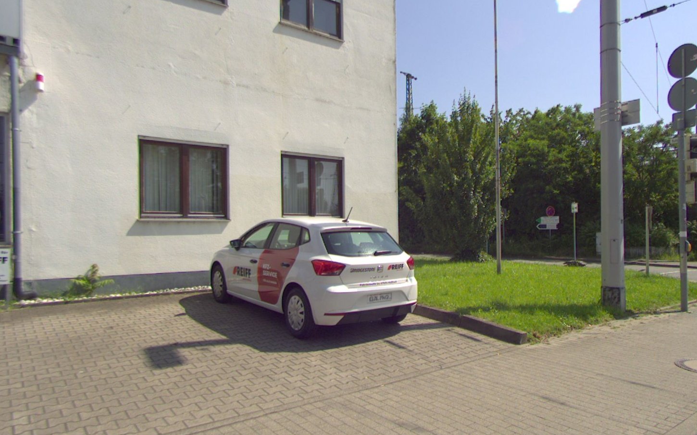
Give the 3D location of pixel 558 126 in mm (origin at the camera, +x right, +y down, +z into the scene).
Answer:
(13530, -5613, 30023)

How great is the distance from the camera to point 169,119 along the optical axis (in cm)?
925

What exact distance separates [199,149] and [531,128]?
27.6 m

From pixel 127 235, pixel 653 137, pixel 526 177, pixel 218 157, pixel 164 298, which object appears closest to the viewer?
pixel 164 298

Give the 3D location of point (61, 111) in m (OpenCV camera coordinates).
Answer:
(-4.73, -1.69, 8.26)

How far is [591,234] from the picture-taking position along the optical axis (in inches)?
1036

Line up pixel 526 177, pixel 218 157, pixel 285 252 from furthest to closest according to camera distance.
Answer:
pixel 526 177
pixel 218 157
pixel 285 252

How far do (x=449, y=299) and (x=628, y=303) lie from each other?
3235 mm

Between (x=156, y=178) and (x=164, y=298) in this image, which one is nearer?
(x=164, y=298)

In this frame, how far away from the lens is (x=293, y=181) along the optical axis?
11.2m

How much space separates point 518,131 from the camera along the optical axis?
3506cm

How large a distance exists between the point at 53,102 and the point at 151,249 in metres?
2.79

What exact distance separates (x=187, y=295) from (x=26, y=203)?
2818 millimetres

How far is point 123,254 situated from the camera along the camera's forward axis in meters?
8.72

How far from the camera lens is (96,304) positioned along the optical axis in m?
7.61

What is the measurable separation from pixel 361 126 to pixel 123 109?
5.31 metres

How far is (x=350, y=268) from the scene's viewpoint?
5.71 m

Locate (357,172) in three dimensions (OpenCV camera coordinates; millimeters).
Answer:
(258, -1069, 11808)

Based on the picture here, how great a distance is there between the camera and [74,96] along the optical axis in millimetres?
8378

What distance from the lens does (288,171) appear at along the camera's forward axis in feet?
36.6

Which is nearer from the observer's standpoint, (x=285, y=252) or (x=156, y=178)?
(x=285, y=252)

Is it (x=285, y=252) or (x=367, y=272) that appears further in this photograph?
(x=285, y=252)

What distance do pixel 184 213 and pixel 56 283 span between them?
238 cm
